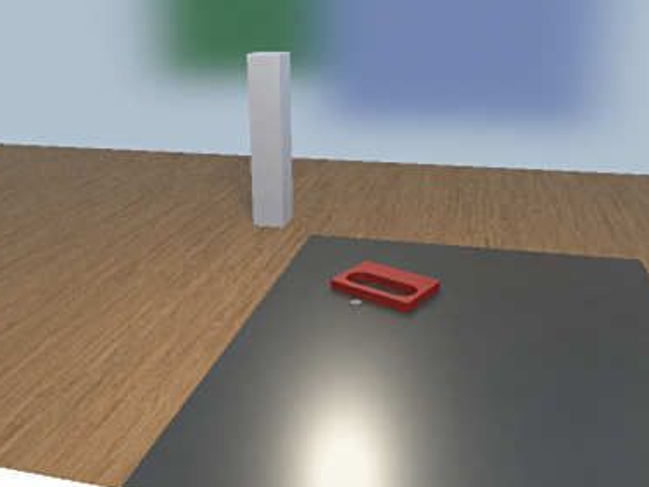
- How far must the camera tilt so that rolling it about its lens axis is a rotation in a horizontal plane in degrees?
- 70°.
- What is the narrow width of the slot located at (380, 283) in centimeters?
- 4.8 cm.
